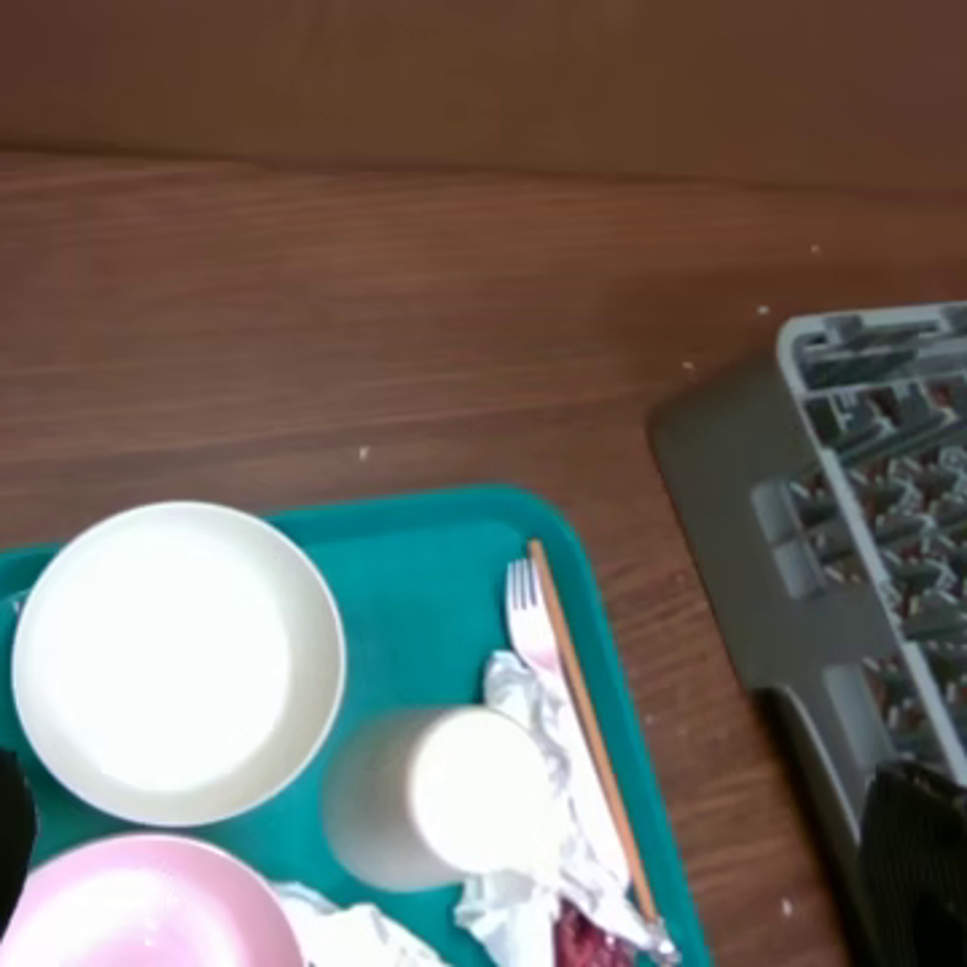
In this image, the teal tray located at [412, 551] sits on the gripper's left.
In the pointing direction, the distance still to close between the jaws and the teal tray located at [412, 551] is 29.3 centimetres.
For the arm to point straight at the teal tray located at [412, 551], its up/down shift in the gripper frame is 14.2 centimetres down.
